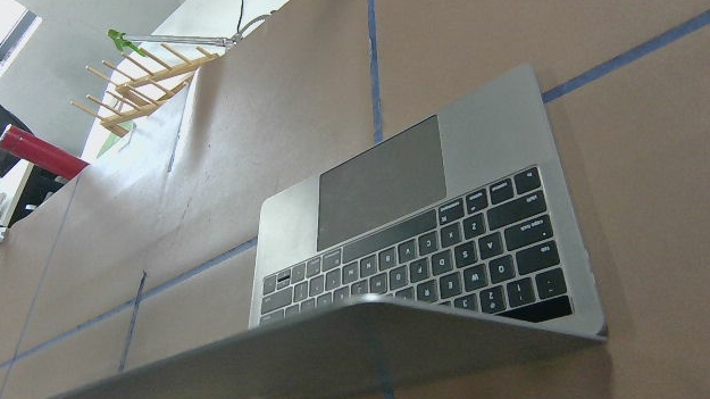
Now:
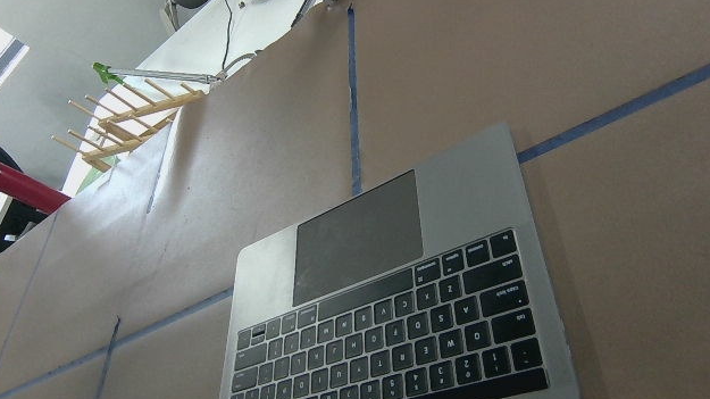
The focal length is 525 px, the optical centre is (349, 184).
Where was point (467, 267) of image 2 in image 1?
[491, 205]
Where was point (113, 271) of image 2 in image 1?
[136, 228]
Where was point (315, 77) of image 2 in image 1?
[333, 31]
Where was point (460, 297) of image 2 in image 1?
[484, 233]
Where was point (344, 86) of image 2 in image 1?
[364, 38]
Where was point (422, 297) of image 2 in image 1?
[445, 235]
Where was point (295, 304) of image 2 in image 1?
[320, 248]
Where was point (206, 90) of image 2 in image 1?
[222, 53]
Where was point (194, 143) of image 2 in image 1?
[213, 103]
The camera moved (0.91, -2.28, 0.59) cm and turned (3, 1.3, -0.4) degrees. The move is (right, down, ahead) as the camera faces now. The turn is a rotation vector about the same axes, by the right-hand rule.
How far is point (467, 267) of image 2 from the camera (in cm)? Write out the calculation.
Match in image 1: (491, 205)
Lens distortion: small
With the camera's turn undone = (491, 205) rotated by (-3, -1.3, 0.4) degrees = (479, 233)
Parallax in y = 233 - 267 = -34 px
Pixels from centre = 233 - 184 = 49 px
Depth = (focal length * move down - pixels from centre * move ahead) / parallax = (525 * (-2.28) - 49 * 0.59) / (-34) = (-1197 - 28.91) / (-34) = -1225.91 / (-34) = 36.1 cm
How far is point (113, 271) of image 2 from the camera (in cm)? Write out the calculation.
Match in image 1: (136, 228)
Lens distortion: small
With the camera's turn undone = (136, 228) rotated by (-3, -1.3, 0.4) degrees = (120, 255)
Parallax in y = 255 - 271 = -16 px
Pixels from centre = 255 - 184 = 71 px
Depth = (focal length * move down - pixels from centre * move ahead) / parallax = (525 * (-2.28) - 71 * 0.59) / (-16) = (-1197 - 41.89) / (-16) = -1238.89 / (-16) = 77.4 cm
